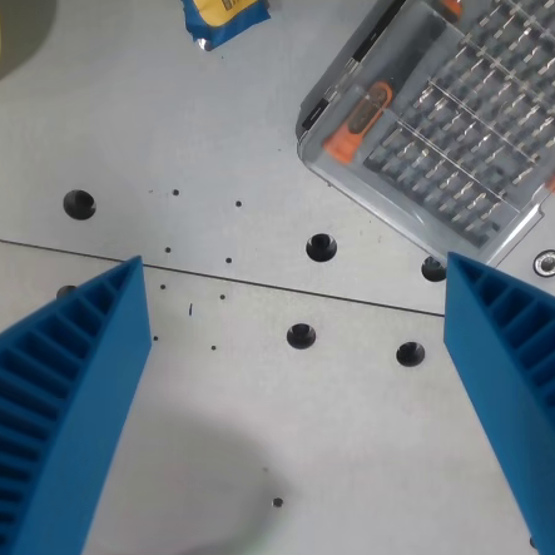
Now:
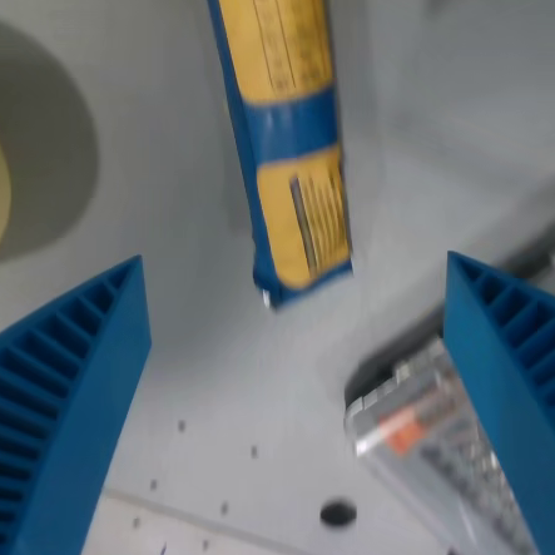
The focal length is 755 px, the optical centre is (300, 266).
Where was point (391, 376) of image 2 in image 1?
[326, 104]
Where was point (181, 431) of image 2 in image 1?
[176, 197]
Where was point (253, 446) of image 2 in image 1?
[237, 200]
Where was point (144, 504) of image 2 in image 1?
[164, 270]
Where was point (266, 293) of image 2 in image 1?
[201, 41]
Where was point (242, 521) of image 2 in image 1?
[246, 271]
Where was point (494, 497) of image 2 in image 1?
[437, 193]
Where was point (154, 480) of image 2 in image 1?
[167, 247]
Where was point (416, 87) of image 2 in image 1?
out of view
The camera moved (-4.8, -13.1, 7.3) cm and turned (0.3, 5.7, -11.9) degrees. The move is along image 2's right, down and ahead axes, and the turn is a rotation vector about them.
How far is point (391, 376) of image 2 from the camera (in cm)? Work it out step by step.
Same point in image 1: (326, 104)
Lens distortion: small
Without the rotation = (326, 104) rotated by (-0.3, -5.7, 11.9) degrees = (284, 109)
Disparity in y = 109 - 376 = -267 px
Pixels from centre = 109 - 266 = -157 px
Depth = (focal length × move down - pixels from centre × move ahead) / disparity = (755 × (-13.1) - (-157) × 7.3) / (-267) = (-9890.5 - (-1146.1)) / (-267) = -8744.4 / (-267) = 32.8 cm
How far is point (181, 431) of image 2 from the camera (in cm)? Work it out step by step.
Same point in image 1: (176, 197)
Lens distortion: small
Without the rotation = (176, 197) rotated by (-0.3, -5.7, 11.9) degrees = (115, 167)
Disparity in y = 167 - 431 = -264 px
Pixels from centre = 167 - 266 = -99 px
Depth = (focal length × move down - pixels from centre × move ahead) / disparity = (755 × (-13.1) - (-99) × 7.3) / (-264) = (-9890.5 - (-722.7)) / (-264) = -9167.8 / (-264) = 34.7 cm
